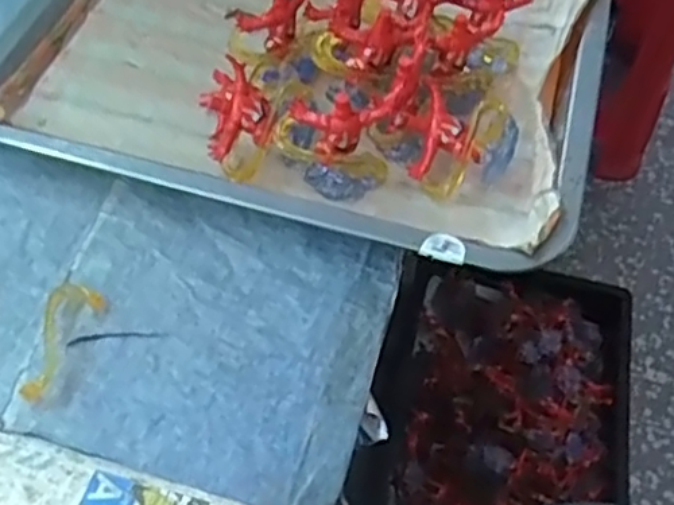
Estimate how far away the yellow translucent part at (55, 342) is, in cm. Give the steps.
Edges: (93, 290), (20, 395)
Real size ≈ 5.6 cm
Apparent size = √((93 - 20)² + (395 - 290)²) = 128 px
Focal length ≈ 810 px
Distance = focal length · real size / apparent size = 810 · 5.6 / 128 = 35.4 cm
